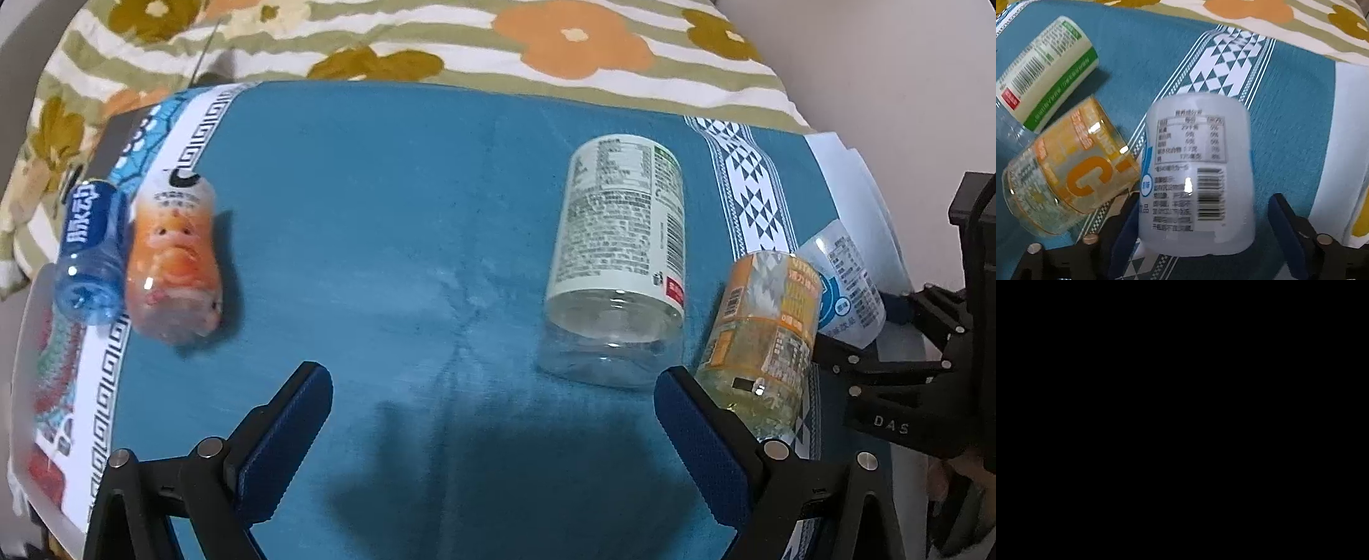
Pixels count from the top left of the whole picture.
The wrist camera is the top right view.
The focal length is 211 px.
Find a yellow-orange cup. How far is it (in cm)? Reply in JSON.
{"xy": [1068, 173], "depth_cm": 8.5}
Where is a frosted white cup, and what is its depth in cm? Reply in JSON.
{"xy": [1198, 173], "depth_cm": 8.5}
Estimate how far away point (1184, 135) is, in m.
0.091
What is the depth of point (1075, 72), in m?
0.136
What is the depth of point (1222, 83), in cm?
17.1
